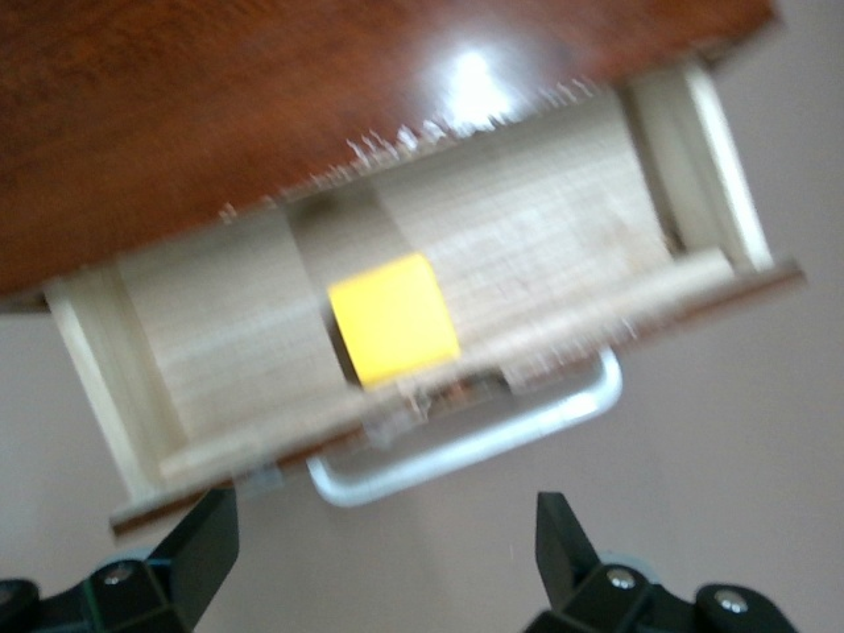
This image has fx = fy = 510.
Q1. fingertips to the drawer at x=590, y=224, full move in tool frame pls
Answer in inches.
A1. right by 4.0, up by 3.8, forward by 5.0

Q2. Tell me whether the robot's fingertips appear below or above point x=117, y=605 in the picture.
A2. above

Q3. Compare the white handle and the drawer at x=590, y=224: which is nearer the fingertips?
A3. white handle

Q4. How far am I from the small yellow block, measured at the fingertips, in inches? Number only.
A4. 3.6

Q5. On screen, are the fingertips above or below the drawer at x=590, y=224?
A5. below

